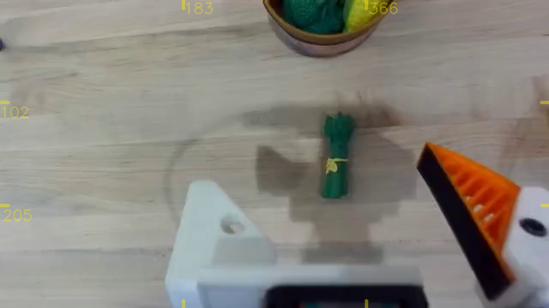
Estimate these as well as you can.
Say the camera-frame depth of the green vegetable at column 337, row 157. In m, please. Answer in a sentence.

Measured from the camera, the green vegetable at column 337, row 157 is 0.363 metres away.

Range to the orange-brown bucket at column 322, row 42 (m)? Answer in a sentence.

Along the camera's viewing axis, the orange-brown bucket at column 322, row 42 is 0.336 metres out.

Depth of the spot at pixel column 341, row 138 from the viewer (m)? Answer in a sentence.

The spot at pixel column 341, row 138 is at a depth of 0.365 metres.

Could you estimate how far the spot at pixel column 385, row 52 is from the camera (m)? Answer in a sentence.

The spot at pixel column 385, row 52 appears at a camera distance of 0.391 metres.

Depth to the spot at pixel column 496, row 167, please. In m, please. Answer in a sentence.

The camera's distance to the spot at pixel column 496, row 167 comes out to 0.368 metres.

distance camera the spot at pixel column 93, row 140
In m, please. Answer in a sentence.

The z-distance from the camera to the spot at pixel column 93, row 140 is 0.417 metres.

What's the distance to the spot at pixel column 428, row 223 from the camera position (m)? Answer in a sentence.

From where the picture was taken, the spot at pixel column 428, row 223 is about 0.371 metres away.

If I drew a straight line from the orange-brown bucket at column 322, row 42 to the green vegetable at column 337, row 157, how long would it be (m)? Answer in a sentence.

The Euclidean distance from the orange-brown bucket at column 322, row 42 to the green vegetable at column 337, row 157 measures 0.129 metres.

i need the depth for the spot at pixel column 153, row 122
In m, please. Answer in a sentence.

From the viewpoint of this photo, the spot at pixel column 153, row 122 is 0.412 metres away.

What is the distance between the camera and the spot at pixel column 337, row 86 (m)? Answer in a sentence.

The camera depth at the spot at pixel column 337, row 86 is 0.393 metres.

